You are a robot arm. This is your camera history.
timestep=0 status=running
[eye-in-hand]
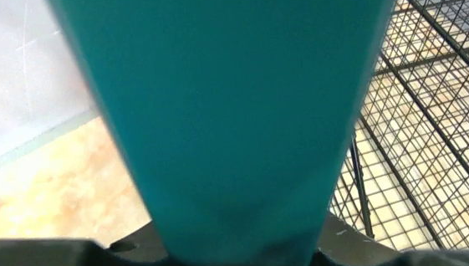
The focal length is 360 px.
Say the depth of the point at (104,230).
0.323m.
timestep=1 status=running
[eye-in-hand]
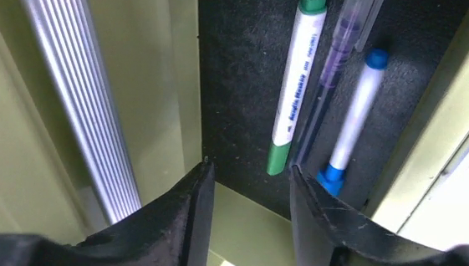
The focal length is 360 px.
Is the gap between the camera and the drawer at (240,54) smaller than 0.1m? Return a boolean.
False
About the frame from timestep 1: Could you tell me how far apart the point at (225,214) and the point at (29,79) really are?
0.226m.
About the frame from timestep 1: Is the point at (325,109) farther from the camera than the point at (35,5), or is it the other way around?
The point at (325,109).
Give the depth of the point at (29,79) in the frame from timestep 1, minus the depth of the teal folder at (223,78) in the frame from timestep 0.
0.029m.
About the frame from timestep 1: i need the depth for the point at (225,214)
0.284m.
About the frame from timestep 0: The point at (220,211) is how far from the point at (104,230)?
0.294m.
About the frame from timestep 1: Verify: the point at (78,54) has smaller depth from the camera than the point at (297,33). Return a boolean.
True
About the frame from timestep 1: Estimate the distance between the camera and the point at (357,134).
0.183m.
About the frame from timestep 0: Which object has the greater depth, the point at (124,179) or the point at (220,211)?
The point at (124,179).
